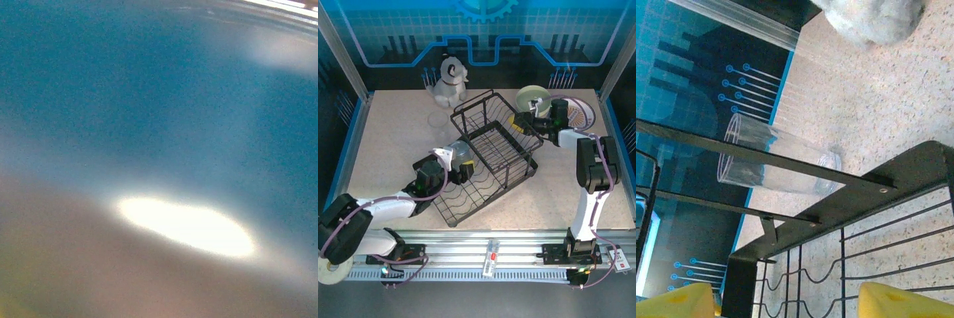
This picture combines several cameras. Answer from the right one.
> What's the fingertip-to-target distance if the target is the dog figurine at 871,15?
31 cm.
